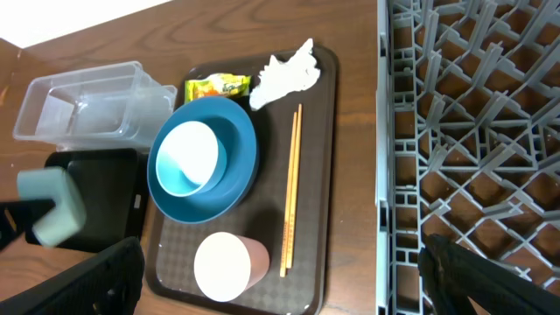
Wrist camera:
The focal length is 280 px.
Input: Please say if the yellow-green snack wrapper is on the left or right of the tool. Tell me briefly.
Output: Easy: left.
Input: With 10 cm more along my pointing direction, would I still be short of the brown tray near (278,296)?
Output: Yes
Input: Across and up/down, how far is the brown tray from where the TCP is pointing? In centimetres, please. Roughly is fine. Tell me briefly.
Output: Slide 0 cm right and 26 cm down.
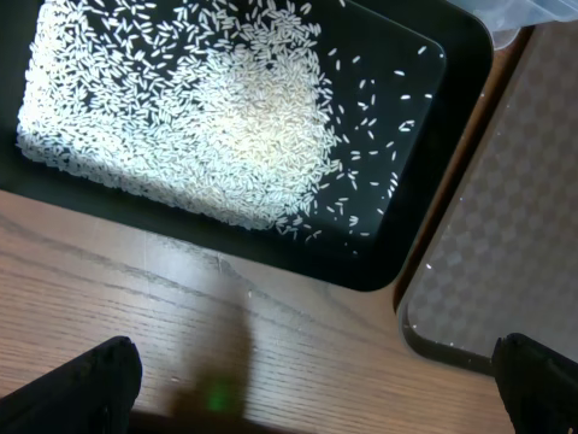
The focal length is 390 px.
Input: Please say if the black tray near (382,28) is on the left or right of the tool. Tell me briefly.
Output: Easy: right.
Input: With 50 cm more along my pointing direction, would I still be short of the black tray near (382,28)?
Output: No
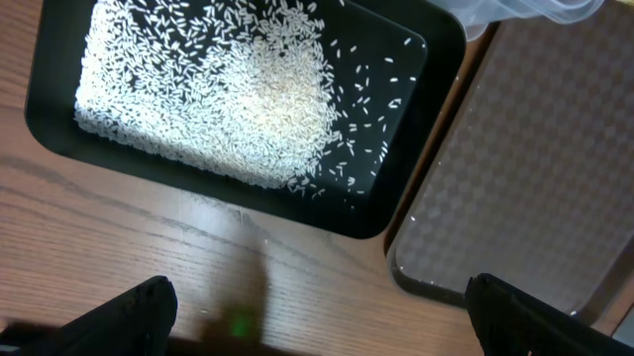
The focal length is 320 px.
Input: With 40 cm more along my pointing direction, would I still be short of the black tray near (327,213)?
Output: No
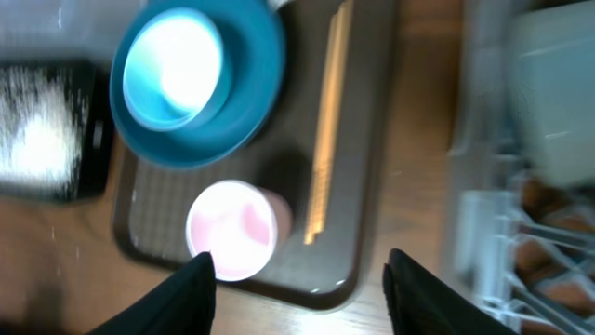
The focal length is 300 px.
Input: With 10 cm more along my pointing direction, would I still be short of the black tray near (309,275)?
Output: Yes
